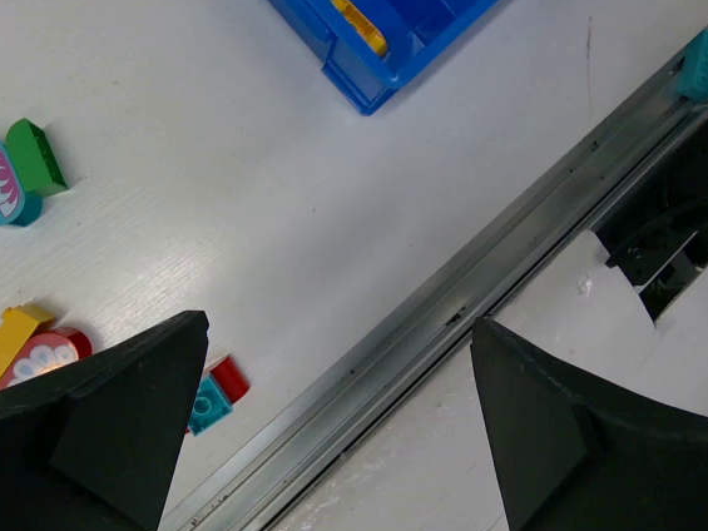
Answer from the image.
Operator: Now determine: the spot at [420, 511] or the spot at [100, 423], which is farther from the camera?
Robot: the spot at [420, 511]
Operator: Now determine: the spot at [531, 443] or the spot at [272, 138], which is farther from the camera?
Robot: the spot at [272, 138]
Operator: Now determine: the spot at [574, 387] or the spot at [216, 392], which is farther from the camera?
Robot: the spot at [216, 392]
Operator: Roughly how far is the spot at [272, 138] from the spot at [531, 443] in the actual scene? Round it.
Robot: 0.35 m
Operator: The spot at [35, 122] — depth? Round it.
Robot: 0.36 m
